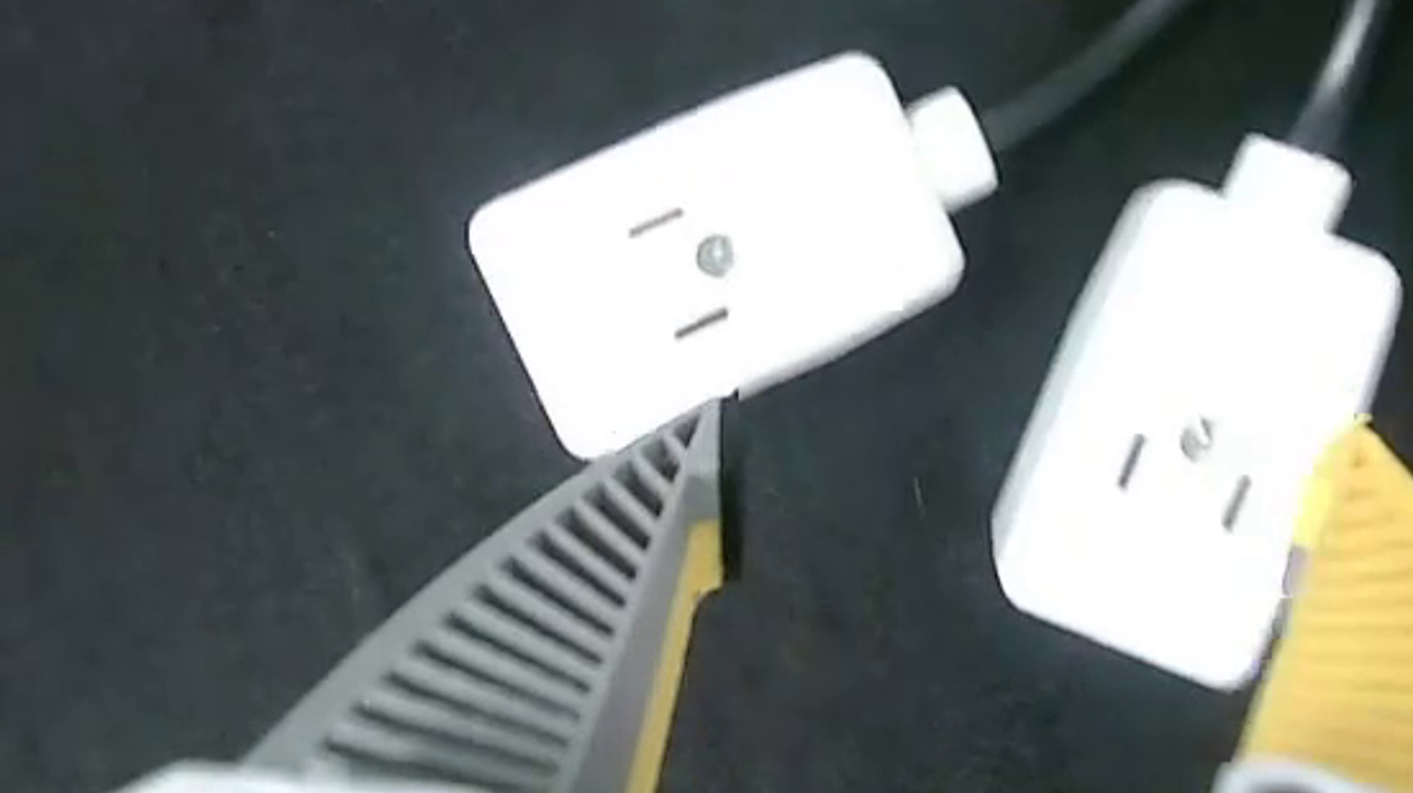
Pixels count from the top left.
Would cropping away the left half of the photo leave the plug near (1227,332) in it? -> yes
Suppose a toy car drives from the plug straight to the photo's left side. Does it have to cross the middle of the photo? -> yes
